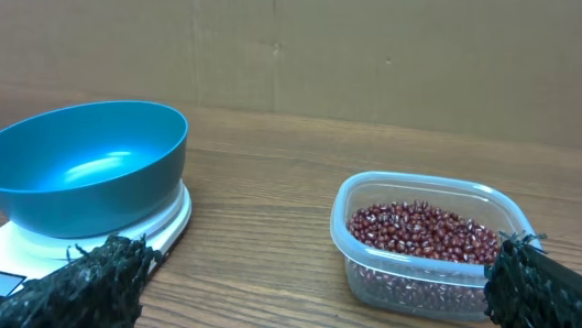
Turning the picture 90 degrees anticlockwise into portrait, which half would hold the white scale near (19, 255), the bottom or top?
bottom
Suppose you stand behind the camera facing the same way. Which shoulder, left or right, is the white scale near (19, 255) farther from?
right
